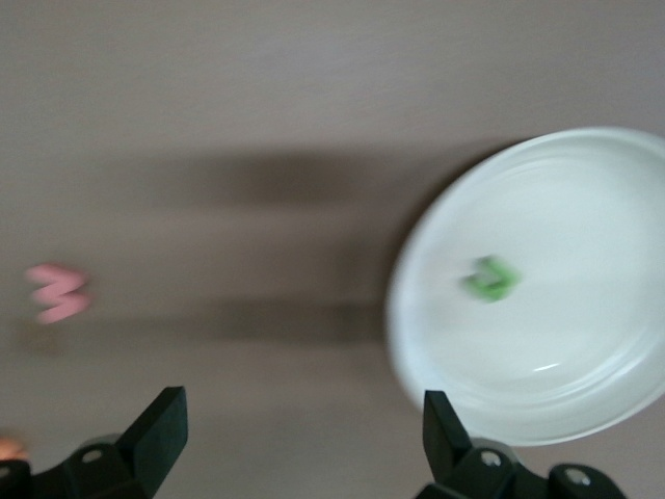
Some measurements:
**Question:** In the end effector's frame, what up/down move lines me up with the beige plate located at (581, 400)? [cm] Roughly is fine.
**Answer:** The gripper should go 5 centimeters down.

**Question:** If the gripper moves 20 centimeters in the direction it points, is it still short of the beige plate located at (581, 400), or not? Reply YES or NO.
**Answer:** NO

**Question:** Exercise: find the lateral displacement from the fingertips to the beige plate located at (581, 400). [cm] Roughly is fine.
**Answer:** I'd say 18 centimeters to the right.

